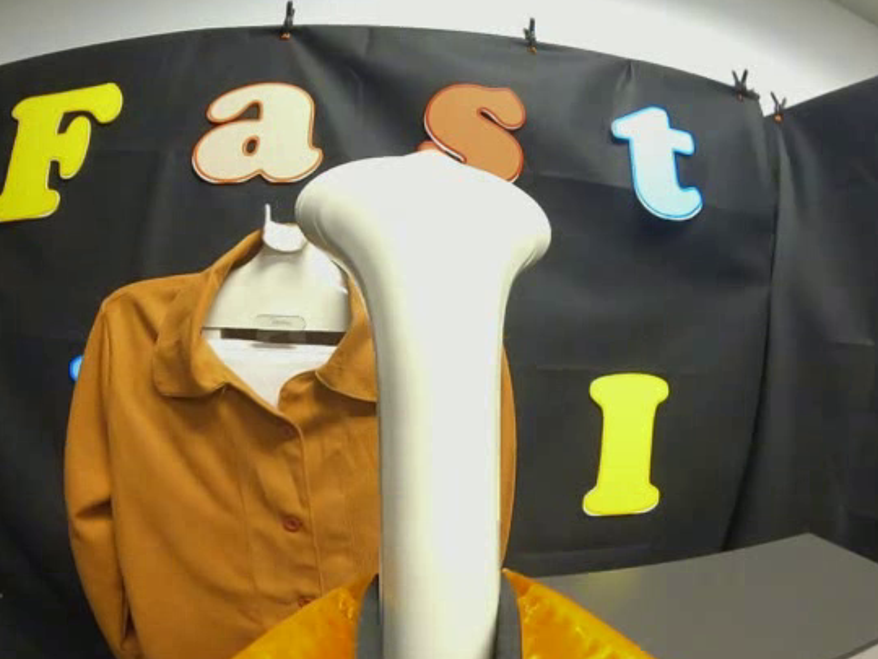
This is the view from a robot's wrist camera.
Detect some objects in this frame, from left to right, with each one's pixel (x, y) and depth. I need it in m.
1. orange letter: [260, 130], 0.824 m
2. white clothes hanger: [291, 290], 0.478 m
3. orange letter: [475, 124], 0.899 m
4. yellow letter: [628, 402], 0.953 m
5. blue letter: [654, 145], 0.945 m

